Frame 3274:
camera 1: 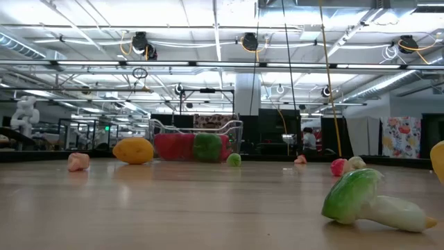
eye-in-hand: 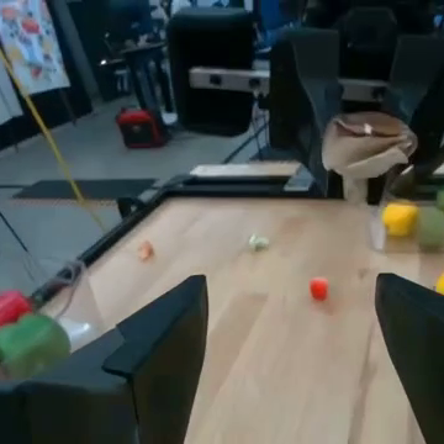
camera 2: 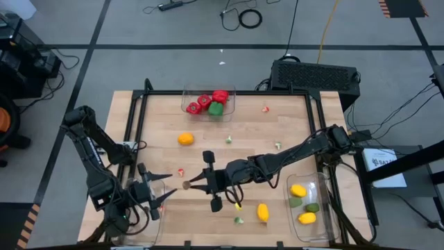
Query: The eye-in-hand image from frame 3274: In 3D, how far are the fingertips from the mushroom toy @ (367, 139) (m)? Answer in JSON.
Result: {"answer_m": 0.049}
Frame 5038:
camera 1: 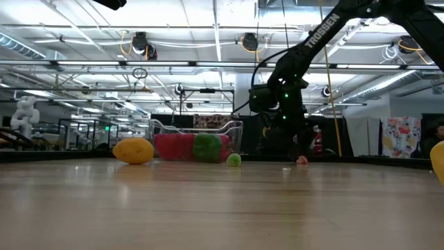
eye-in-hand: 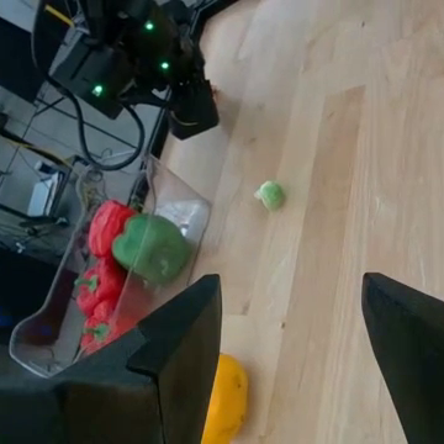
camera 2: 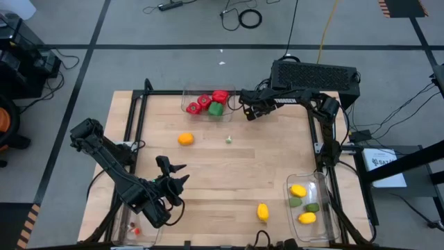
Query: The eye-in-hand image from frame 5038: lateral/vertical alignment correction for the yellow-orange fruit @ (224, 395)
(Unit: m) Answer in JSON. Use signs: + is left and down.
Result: {"left_m": 0.034, "down_m": 0.185}
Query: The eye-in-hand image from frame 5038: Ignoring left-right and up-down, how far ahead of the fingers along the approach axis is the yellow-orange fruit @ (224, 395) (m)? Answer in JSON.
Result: {"answer_m": 0.161}
